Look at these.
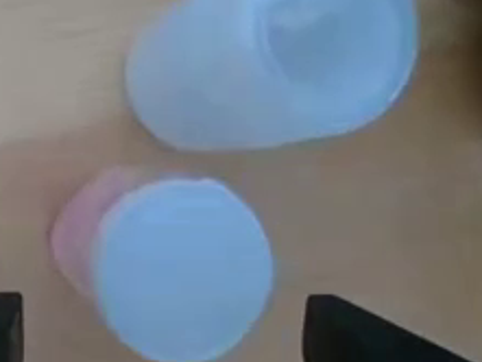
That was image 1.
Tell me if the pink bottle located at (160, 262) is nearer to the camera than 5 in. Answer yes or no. Yes.
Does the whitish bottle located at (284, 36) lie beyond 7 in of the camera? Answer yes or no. No.
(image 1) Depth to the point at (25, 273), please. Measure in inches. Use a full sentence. Measured from the camera, the point at (25, 273) is 6 in away.
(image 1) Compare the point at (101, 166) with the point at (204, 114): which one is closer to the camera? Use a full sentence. From the camera's viewpoint, the closer of the point at (101, 166) and the point at (204, 114) is the point at (204, 114).
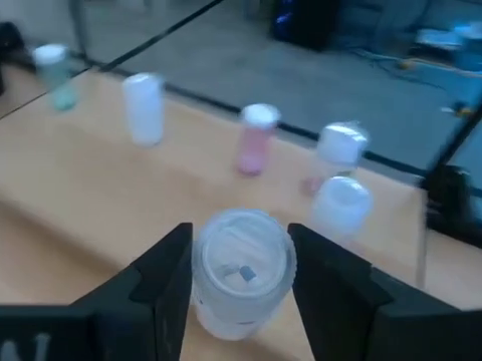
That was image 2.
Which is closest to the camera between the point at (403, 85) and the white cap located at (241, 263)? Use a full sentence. Of the two, the point at (403, 85) and the white cap located at (241, 263), the one nearest the camera is the white cap located at (241, 263).
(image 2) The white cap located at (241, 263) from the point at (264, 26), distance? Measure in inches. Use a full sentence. A string stretched from the white cap located at (241, 263) to the point at (264, 26) would measure 123 in.
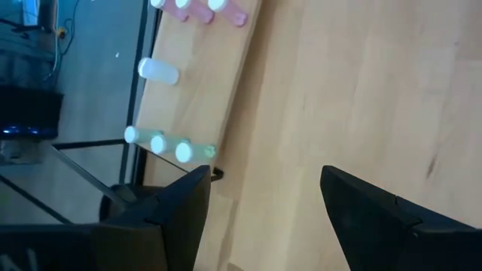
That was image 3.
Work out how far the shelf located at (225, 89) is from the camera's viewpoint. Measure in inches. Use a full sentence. Relative to the camera, the shelf located at (225, 89) sits at a depth of 15 in.
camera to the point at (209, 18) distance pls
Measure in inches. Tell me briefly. The point at (209, 18) sits 15 in from the camera.
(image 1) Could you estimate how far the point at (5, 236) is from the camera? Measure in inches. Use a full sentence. From where the picture was taken, the point at (5, 236) is about 6 in away.
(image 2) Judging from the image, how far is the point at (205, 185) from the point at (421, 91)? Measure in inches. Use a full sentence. Measured in 3D, the distance from the point at (205, 185) to the point at (421, 91) is 100 in.
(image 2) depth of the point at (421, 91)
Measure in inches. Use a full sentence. The distance from the camera to the point at (421, 91) is 93 in.
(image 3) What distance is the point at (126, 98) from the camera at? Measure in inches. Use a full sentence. The z-distance from the camera to the point at (126, 98) is 77 in.
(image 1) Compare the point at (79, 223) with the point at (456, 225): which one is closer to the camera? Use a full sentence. The point at (79, 223) and the point at (456, 225) differ in depth, and the closer of them is the point at (79, 223).
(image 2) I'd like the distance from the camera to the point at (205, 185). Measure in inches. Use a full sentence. Looking through the camera, the point at (205, 185) is about 11 in away.
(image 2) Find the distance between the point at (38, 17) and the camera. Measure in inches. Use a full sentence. The estimated depth of the point at (38, 17) from the camera is 97 in.
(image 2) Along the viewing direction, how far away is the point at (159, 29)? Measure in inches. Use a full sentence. The camera sees the point at (159, 29) at a depth of 104 in.
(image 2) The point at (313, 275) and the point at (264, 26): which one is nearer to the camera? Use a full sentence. Comparing how far the point at (313, 275) and the point at (264, 26) are from the camera, the nearer is the point at (313, 275).
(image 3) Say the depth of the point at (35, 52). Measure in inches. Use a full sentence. Relative to the camera, the point at (35, 52) sits at a depth of 101 in.
